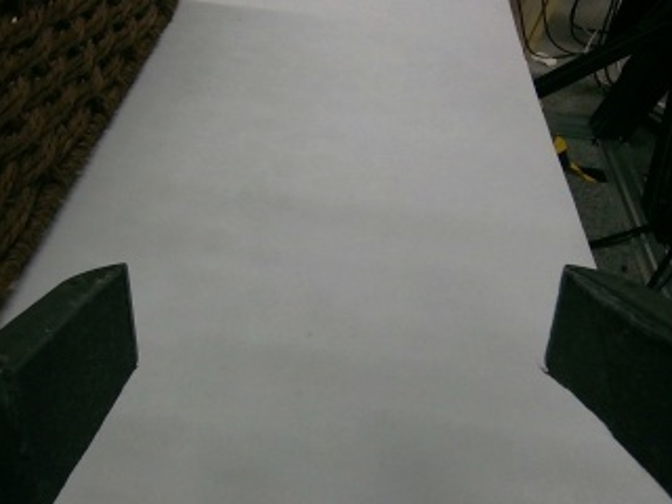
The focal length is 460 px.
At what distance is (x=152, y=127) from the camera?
0.636ft

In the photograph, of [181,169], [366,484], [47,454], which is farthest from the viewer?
[181,169]

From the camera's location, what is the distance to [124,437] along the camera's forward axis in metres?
0.12

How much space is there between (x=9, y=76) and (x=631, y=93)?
4.559ft

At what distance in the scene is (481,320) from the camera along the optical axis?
155 mm

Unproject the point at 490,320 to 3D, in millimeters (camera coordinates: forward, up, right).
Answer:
(156, -23, 51)

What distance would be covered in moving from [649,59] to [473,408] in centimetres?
130.4

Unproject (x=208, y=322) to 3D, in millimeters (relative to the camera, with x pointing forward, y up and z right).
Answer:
(142, -22, -40)

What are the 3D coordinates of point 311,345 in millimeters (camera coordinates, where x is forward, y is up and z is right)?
(142, -29, -8)

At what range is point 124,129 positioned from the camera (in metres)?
0.19

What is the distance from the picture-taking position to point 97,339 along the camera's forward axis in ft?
0.23

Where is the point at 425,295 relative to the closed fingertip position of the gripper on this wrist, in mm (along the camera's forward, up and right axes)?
(46, -8, 30)

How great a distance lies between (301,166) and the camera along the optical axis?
189 mm

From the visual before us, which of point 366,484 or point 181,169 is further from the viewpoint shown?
point 181,169

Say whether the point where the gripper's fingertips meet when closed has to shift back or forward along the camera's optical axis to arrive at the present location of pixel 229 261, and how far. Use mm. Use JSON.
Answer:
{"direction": "forward", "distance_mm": 44}

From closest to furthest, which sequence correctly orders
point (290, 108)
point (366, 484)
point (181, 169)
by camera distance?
1. point (366, 484)
2. point (181, 169)
3. point (290, 108)

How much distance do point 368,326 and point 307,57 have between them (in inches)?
6.23

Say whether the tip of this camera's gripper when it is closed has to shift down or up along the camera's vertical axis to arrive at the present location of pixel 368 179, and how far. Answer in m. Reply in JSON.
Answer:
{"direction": "up", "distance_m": 0.036}

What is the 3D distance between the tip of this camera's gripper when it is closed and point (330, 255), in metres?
0.05

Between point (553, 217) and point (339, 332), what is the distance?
103 millimetres

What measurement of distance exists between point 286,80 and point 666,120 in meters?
1.08

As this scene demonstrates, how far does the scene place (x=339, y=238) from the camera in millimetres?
169

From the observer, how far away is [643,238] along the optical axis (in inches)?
42.99

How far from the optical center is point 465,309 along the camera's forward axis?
0.16 metres

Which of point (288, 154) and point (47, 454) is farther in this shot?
point (288, 154)

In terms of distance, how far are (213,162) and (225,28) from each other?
11.0cm
